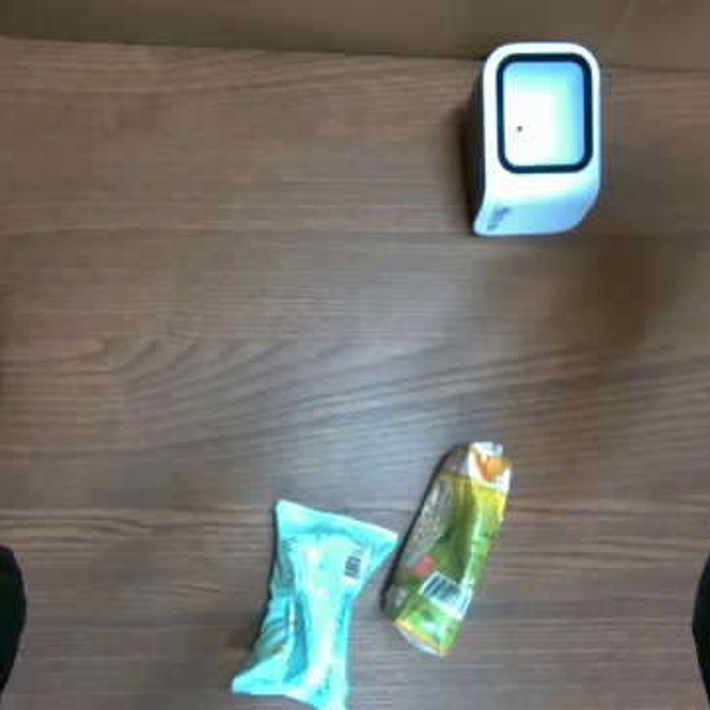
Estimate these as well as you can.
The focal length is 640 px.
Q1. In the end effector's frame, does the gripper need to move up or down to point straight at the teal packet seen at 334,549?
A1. Down

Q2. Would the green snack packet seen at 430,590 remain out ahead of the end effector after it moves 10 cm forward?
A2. Yes

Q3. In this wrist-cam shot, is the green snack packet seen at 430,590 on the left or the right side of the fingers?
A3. Right

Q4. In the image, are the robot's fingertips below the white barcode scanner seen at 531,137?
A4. Yes

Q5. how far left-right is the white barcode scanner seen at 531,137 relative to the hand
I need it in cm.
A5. Right by 13.2 cm

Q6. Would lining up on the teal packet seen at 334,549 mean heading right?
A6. No

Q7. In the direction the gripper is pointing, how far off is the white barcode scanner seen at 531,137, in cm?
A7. 41.9 cm

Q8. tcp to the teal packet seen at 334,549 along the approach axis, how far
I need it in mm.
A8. 260 mm

